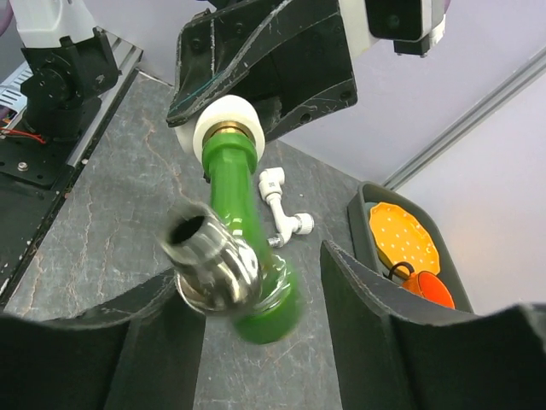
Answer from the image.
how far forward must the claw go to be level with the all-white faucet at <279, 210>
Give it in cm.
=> Approximately 29.2 cm.
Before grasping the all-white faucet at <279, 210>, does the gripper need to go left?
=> No.
